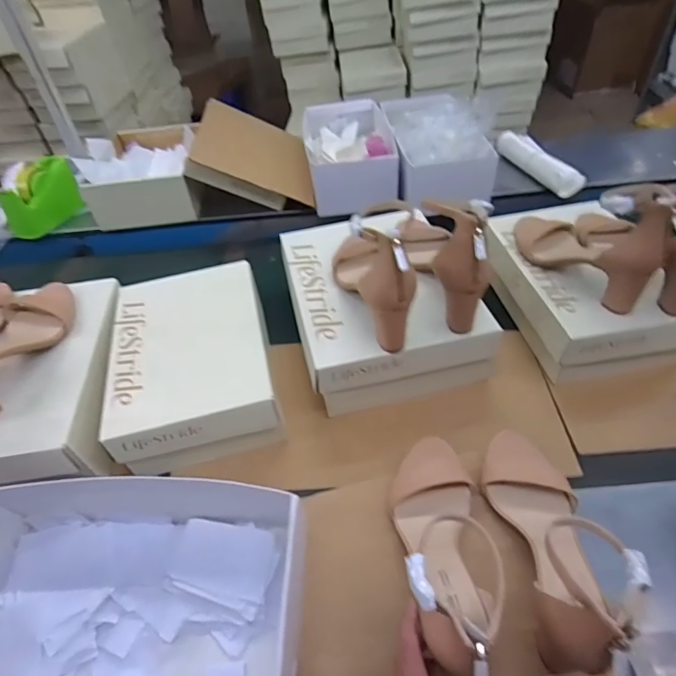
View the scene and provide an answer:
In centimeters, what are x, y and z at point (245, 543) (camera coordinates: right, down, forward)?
(-9.7, 21.6, 48.2)

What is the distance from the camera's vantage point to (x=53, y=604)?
1.484ft

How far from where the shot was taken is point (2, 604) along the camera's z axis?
45.5cm

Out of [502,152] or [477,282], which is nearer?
[477,282]

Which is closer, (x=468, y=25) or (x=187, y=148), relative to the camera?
(x=187, y=148)

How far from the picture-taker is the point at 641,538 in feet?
1.621

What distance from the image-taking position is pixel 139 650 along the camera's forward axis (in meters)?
0.438

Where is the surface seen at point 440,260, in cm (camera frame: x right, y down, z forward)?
(11.9, -9.0, 53.4)

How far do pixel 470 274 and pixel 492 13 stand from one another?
60.47 inches

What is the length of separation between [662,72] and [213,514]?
89.22 inches

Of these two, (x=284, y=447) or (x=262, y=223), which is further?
(x=262, y=223)

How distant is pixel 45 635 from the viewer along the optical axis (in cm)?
43.7

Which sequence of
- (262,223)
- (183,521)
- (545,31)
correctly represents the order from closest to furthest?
(183,521)
(262,223)
(545,31)

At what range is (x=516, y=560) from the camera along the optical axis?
465 mm

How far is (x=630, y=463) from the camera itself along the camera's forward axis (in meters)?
0.659

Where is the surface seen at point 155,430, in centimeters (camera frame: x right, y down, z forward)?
(-21.8, 11.0, 54.6)

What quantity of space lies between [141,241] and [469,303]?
790 mm

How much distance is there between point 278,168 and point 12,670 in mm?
890

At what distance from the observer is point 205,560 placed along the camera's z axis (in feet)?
1.541

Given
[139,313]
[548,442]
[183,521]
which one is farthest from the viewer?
[139,313]

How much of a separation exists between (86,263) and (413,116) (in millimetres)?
780

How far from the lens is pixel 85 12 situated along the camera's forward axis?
5.081ft

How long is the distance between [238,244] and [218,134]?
258mm
